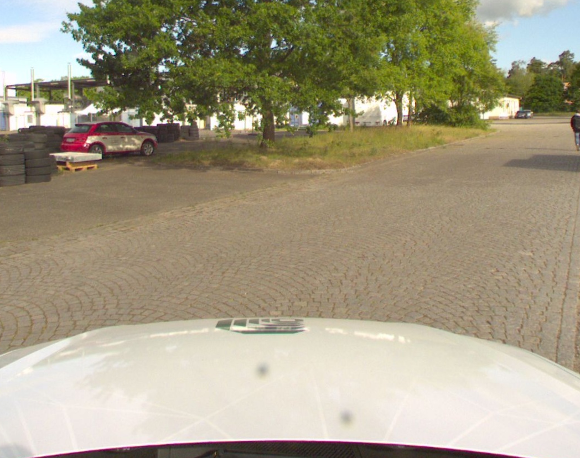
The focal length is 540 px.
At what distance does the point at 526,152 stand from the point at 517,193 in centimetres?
1178

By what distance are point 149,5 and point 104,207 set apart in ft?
27.1

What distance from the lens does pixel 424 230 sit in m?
7.31

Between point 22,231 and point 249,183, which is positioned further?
point 249,183

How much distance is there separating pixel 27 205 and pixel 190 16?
33.4 feet

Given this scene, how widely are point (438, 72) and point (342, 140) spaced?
36.3 feet

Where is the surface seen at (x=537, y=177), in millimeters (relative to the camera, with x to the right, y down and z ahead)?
(5626, -1231, 12782)

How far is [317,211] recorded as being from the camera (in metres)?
8.83

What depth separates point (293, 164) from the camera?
51.8 feet

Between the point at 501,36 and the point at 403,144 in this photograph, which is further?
the point at 501,36

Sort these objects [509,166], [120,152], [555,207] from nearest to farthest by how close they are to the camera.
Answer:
[555,207] → [509,166] → [120,152]

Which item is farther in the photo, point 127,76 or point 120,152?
point 120,152

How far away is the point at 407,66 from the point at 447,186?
23.7 metres

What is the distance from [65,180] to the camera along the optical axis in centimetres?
1334

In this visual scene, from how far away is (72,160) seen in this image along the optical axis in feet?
51.7

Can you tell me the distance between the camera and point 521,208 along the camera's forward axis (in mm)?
8695

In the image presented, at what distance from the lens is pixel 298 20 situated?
13.7m

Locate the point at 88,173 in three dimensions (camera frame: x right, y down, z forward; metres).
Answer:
(-5.83, -1.56, 15.11)

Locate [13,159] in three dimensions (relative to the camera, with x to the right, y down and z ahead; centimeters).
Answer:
(-671, -162, 1246)

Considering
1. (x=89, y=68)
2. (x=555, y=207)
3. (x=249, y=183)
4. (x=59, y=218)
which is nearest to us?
(x=59, y=218)

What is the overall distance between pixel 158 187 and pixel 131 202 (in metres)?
2.00

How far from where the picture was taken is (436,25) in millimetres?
31539

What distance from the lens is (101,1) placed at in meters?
14.4
